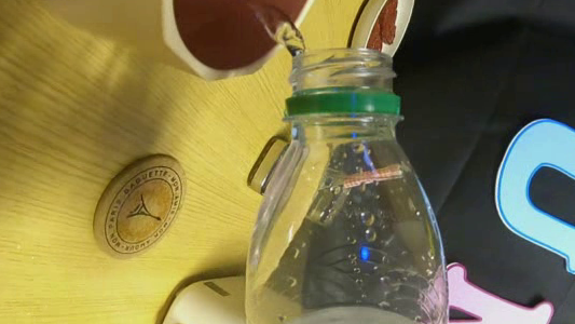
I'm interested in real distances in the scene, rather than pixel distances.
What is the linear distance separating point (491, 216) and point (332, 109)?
24.58 inches

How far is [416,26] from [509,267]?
2.133ft

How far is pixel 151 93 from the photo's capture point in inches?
9.37

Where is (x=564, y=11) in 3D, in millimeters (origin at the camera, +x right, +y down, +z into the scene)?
(702, -490, 641)

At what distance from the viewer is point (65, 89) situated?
0.563 ft

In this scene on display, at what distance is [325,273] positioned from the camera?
0.09m

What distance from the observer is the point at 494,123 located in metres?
0.63

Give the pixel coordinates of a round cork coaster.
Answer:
[139,205]

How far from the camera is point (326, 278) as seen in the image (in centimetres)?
8.5

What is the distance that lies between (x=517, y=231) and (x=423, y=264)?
62.6cm

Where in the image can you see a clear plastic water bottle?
[345,256]

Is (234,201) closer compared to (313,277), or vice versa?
(313,277)

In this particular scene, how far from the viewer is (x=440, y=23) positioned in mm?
739

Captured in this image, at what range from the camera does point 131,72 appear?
0.21 metres

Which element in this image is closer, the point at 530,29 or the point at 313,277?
the point at 313,277

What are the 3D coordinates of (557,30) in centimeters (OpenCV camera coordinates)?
(66.6, -41.3, 65.4)

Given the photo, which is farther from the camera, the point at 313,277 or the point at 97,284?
the point at 97,284

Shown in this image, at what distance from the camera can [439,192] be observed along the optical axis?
613 millimetres
